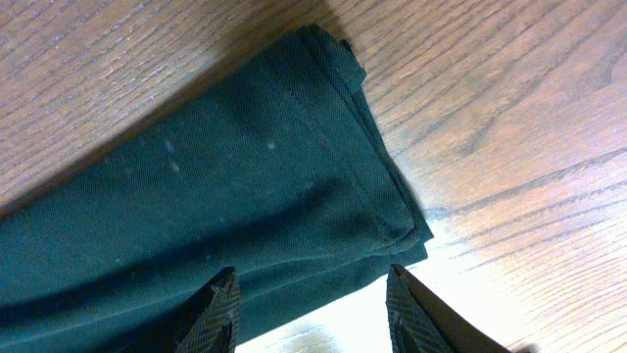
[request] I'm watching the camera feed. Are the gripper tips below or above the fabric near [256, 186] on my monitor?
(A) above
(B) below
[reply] (B)
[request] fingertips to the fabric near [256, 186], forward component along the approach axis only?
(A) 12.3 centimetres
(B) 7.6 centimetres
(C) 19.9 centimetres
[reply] (B)
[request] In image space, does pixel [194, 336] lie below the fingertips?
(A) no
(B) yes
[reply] (B)
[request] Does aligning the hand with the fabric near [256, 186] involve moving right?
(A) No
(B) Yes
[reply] (A)
